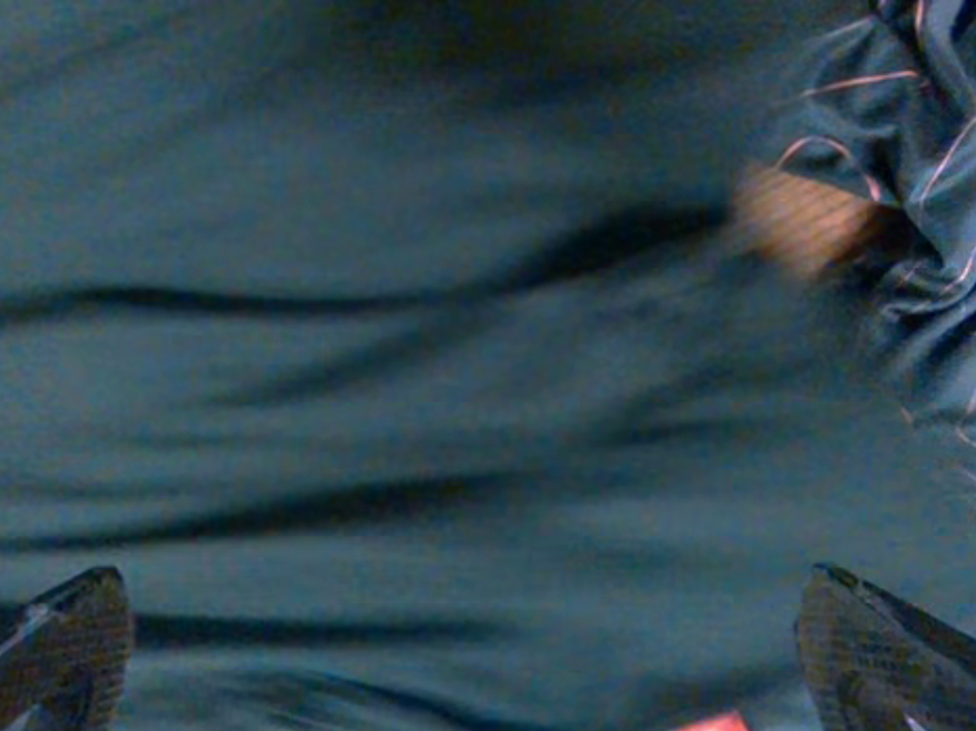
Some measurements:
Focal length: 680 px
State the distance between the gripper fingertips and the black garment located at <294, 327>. ~0.180 metres
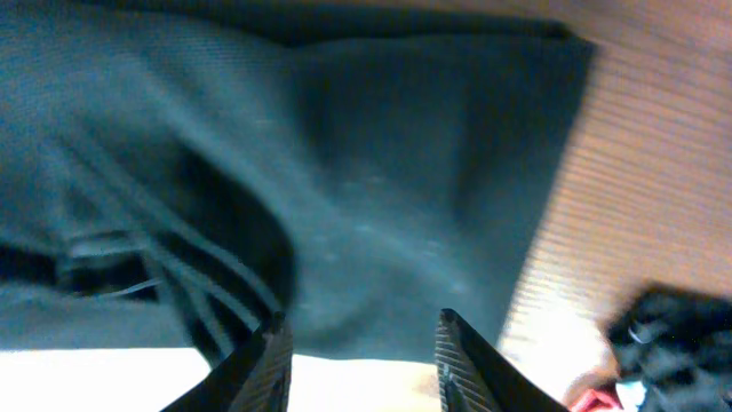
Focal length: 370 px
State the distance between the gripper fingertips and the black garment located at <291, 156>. ~0.076 metres
